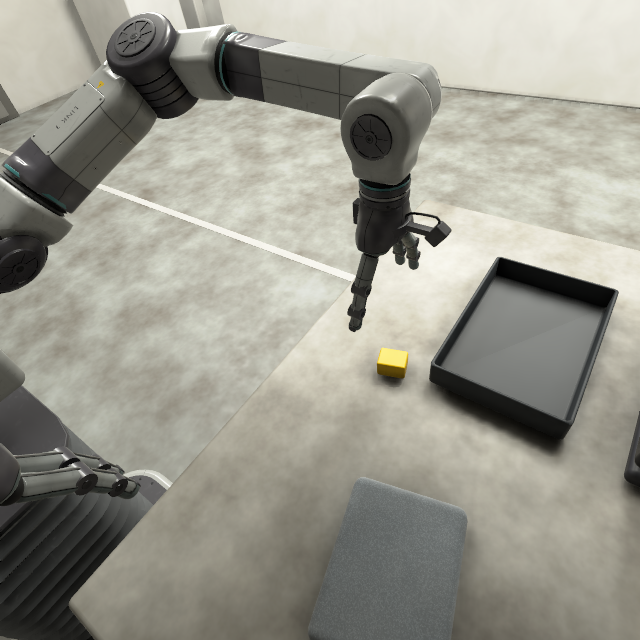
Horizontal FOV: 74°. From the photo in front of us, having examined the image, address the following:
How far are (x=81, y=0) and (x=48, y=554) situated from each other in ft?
18.556

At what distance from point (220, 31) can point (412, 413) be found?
24.22 inches

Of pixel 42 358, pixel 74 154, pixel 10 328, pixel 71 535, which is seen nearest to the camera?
pixel 74 154

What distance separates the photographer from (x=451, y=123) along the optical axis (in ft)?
10.881

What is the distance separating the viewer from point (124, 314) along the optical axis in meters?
2.254

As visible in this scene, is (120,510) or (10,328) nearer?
(120,510)

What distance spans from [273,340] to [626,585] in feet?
5.306

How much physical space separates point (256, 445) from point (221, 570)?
18.3 centimetres

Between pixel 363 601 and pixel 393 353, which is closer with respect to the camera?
pixel 363 601

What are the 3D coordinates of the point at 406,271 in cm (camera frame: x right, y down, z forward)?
(19.2, -10.8, 94.6)

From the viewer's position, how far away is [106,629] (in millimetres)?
550

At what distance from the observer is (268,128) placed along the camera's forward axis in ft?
12.017

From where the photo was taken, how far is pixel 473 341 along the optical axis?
0.786 meters

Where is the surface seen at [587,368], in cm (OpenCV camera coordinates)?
(42.5, 7.7, 67.7)

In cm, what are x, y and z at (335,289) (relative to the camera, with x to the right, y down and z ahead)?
(8.0, -15.7, 219.3)

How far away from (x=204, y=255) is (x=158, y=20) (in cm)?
202.0

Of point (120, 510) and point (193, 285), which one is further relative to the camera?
point (193, 285)

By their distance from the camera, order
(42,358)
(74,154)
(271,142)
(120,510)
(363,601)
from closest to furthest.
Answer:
(363,601), (74,154), (120,510), (42,358), (271,142)

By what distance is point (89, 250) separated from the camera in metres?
2.708

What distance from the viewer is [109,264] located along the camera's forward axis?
257.9 cm

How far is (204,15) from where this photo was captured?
17.524ft

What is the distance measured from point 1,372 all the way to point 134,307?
5.744ft

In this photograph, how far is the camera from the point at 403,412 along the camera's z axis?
0.711 meters
